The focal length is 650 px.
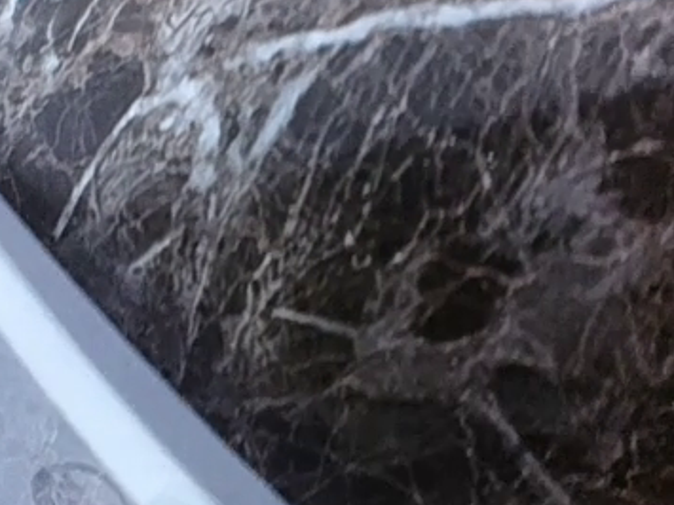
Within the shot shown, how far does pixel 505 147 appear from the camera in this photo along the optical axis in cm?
10.0

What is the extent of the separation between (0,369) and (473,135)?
5.50 inches

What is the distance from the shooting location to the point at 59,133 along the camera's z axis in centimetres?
15.2

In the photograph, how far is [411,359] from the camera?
0.348 feet

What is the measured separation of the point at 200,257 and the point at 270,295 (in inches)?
0.73

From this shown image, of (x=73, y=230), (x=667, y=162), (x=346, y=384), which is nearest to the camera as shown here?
(x=667, y=162)

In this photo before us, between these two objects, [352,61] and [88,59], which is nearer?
[352,61]

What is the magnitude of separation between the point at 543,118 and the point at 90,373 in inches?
3.96

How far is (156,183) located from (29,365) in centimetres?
5.4

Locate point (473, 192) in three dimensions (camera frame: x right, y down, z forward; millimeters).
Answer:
(22, -10, 102)

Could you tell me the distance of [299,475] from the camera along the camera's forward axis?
116 mm

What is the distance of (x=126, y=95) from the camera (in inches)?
5.53

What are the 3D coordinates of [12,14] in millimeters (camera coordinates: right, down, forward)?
(-95, -71, 167)

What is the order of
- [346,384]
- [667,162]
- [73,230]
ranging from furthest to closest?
[73,230]
[346,384]
[667,162]

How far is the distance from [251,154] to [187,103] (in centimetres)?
2.1

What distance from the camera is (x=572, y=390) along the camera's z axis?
0.093 metres

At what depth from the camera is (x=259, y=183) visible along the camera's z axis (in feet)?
0.399

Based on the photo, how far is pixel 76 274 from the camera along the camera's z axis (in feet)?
0.480

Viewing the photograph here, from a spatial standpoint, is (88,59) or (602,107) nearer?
(602,107)

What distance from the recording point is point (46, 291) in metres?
0.140

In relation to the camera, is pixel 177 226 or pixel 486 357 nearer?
pixel 486 357

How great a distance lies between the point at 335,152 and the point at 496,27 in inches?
1.39

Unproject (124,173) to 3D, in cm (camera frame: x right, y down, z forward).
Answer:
(-4.7, -1.8, 13.9)
